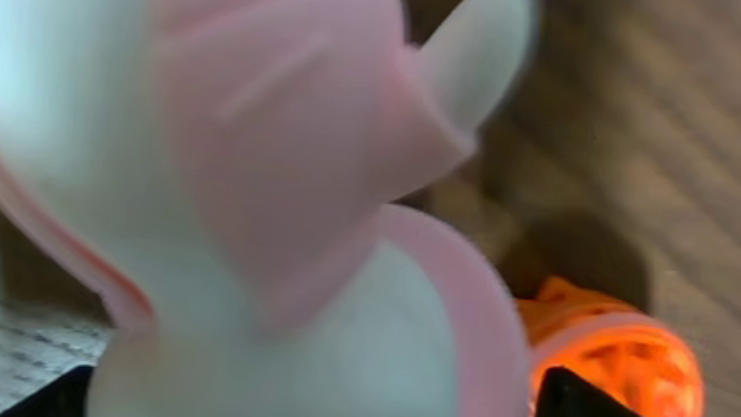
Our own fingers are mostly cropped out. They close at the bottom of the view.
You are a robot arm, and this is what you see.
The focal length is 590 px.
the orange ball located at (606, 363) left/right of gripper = right
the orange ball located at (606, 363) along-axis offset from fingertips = 0.7 inches
